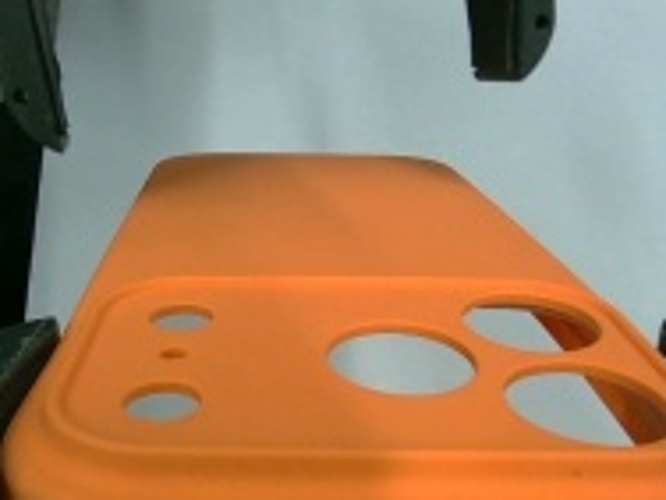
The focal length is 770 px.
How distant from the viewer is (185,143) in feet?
0.963

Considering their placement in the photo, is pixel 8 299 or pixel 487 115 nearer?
pixel 487 115

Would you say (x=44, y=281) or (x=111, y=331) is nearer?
(x=111, y=331)

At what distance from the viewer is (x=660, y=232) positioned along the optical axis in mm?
293

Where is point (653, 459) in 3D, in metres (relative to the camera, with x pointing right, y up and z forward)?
(0.029, -0.019, 0.070)

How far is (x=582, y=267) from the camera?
11.10 inches

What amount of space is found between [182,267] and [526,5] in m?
0.099

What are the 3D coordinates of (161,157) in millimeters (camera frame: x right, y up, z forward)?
(-65, 34, 289)

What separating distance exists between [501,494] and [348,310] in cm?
3.3

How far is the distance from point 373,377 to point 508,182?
98 mm

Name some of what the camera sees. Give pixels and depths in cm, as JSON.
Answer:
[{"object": "case", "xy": [373, 423], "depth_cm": 7.0}]

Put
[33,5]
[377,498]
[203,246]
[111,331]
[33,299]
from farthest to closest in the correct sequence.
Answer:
1. [33,299]
2. [33,5]
3. [203,246]
4. [111,331]
5. [377,498]

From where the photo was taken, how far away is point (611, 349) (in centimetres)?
8.9

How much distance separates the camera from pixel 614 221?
0.963 feet

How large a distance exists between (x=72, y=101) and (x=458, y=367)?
0.584 feet

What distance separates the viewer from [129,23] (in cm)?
32.4

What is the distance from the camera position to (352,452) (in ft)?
0.219

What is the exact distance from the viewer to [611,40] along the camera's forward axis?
1.128 ft
